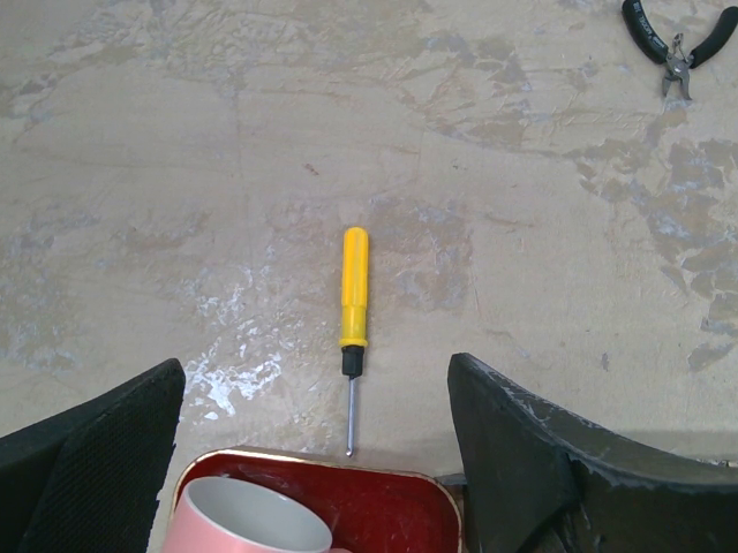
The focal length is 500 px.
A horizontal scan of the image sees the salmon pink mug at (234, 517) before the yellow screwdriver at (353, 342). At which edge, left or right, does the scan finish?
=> right
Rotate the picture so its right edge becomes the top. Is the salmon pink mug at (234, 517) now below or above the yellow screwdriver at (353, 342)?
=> below
